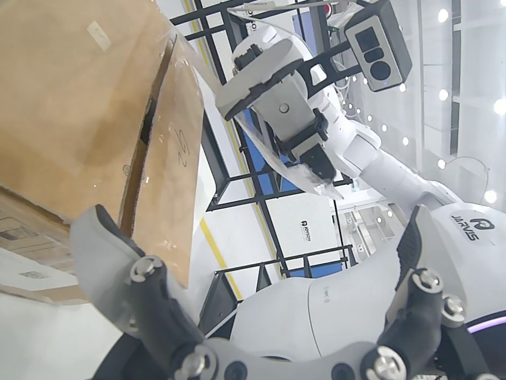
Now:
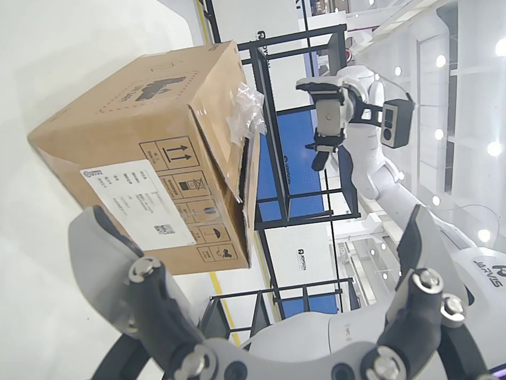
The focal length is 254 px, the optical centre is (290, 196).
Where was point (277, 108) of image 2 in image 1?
hidden
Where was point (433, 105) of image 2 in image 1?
[436, 64]
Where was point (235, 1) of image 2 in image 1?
out of view
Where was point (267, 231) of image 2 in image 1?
[268, 202]
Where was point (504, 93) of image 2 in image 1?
out of view
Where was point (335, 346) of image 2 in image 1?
[313, 308]
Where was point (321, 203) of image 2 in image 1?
hidden
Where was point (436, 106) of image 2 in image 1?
[439, 65]
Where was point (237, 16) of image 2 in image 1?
out of view
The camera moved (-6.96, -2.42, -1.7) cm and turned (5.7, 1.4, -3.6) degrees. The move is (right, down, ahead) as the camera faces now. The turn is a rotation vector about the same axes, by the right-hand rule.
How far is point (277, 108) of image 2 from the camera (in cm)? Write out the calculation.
Match in image 1: hidden, so can't triangulate
Depth ≈ 300.2 cm
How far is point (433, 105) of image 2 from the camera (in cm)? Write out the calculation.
Match in image 1: (436, 64)
Lens distortion: too large to triangulate
Depth ≈ 481.0 cm
